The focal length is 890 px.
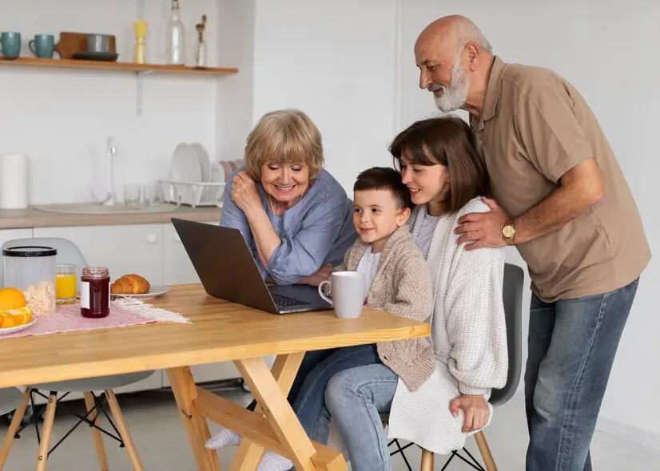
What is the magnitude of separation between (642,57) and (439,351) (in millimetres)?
1786

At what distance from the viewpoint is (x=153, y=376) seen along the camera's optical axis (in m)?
3.88

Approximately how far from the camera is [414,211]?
8.22 ft

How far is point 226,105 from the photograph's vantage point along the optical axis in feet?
15.0

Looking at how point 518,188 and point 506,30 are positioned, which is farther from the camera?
point 506,30

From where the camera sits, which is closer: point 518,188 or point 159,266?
point 518,188

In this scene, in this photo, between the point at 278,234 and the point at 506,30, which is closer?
the point at 278,234

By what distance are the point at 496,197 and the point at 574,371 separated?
0.50 m

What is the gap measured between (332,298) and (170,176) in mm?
2595

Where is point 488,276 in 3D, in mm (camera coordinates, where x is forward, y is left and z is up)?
(2262, -401, -104)

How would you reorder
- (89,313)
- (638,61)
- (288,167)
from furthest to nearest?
(638,61)
(288,167)
(89,313)

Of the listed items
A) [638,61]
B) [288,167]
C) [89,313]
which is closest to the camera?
[89,313]

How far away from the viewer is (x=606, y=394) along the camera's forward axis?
3729 millimetres

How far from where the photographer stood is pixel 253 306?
7.44 ft

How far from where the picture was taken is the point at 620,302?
2311mm

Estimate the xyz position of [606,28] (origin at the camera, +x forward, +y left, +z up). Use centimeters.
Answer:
(363, -112, 84)

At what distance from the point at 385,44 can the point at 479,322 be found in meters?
2.69

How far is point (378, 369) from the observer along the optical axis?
227 centimetres

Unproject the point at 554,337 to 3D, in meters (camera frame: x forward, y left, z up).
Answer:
(2.34, -0.59, -0.27)

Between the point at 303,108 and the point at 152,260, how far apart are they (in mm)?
1113

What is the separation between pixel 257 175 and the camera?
2.59 m

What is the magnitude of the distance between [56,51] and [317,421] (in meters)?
2.69

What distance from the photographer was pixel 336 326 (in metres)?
2.06
